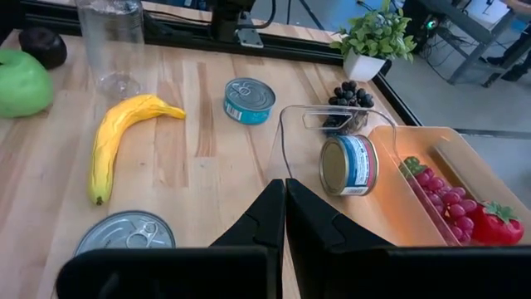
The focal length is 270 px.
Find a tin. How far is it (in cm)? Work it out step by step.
Position in the image: (250, 95)
Opposite edges: (224, 101), (275, 101)
Size in pixels = 275 − 224 = 51 px
True size ≈ 8.3 cm
Distance = focal length × true size ÷ size in pixels = 270 × 8.3 ÷ 51 = 43.9 cm
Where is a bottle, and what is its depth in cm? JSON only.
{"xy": [109, 17], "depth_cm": 32.0}
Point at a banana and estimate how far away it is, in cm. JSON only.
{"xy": [143, 107], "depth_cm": 37.4}
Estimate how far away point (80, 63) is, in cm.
43.9
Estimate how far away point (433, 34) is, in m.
3.166
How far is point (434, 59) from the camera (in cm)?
322.7
